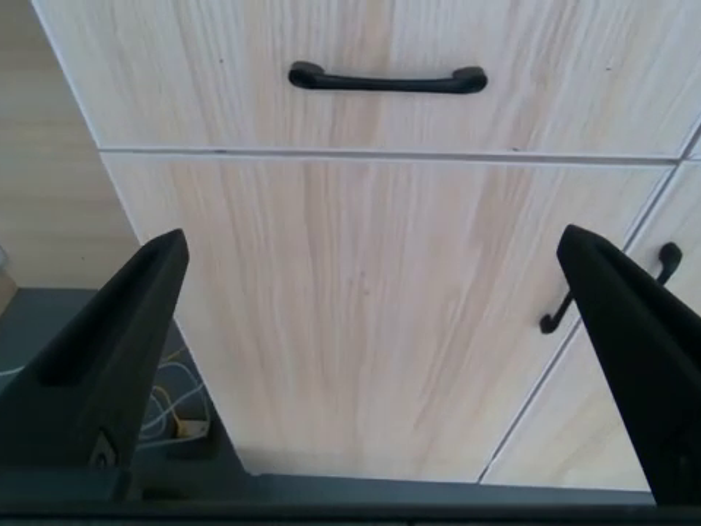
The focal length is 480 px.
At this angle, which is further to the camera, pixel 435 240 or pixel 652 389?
pixel 435 240

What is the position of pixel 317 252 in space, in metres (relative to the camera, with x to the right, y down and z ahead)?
(-0.031, -0.010, 0.453)

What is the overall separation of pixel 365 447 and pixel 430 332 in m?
0.394

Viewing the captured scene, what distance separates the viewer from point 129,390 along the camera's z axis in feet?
0.281

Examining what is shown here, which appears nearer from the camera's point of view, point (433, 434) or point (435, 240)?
point (435, 240)

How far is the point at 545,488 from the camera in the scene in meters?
1.006

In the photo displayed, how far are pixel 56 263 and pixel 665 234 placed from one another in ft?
4.466

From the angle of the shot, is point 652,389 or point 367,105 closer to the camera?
point 652,389

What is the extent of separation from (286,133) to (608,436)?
29.65 inches

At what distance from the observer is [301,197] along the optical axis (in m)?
0.401

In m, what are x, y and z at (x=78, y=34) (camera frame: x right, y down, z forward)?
(-0.173, -0.146, 0.299)

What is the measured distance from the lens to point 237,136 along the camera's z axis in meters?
0.355

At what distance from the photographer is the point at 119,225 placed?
1152mm

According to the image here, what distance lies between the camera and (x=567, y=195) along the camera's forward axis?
1.318 ft

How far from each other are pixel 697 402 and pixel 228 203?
1.229 ft

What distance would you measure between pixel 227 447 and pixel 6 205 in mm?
778

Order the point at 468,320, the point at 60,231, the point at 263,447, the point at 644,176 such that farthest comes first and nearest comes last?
the point at 60,231
the point at 263,447
the point at 468,320
the point at 644,176

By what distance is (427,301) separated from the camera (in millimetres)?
511

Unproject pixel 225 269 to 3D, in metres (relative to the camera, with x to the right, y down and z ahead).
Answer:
(-0.125, 0.007, 0.476)

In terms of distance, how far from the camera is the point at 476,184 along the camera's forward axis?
1.282 feet

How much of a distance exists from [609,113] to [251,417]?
2.157ft

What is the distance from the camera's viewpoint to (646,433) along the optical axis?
3.50 inches

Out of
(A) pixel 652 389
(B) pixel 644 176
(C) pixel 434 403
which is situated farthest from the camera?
(C) pixel 434 403
